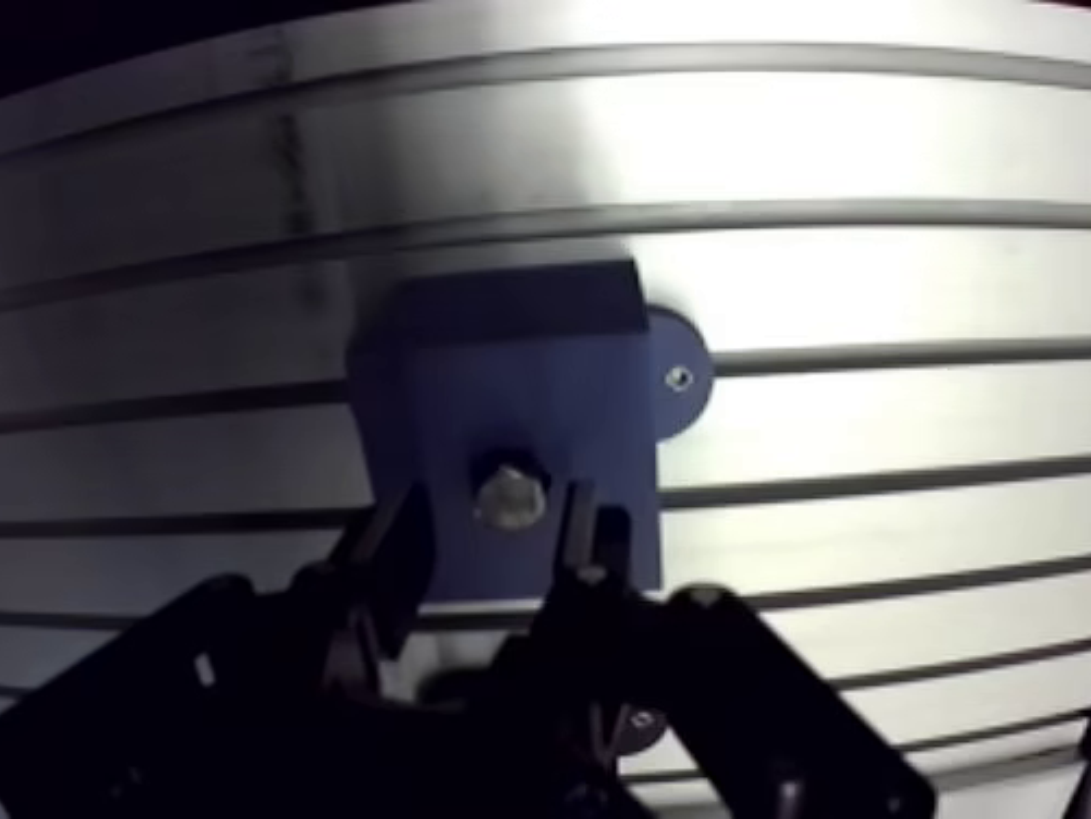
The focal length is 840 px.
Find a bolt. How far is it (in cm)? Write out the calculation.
Position in the image: (510, 504)
Edges: (475, 498), (545, 498)
Size in pixels = 545 - 475 = 70 px
True size ≈ 1.7 cm
Distance from the camera = focal length × true size / size in pixels = 840 × 1.7 / 70 = 20.4 cm
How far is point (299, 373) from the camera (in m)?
0.265
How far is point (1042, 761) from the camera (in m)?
0.376
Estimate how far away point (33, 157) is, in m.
0.227
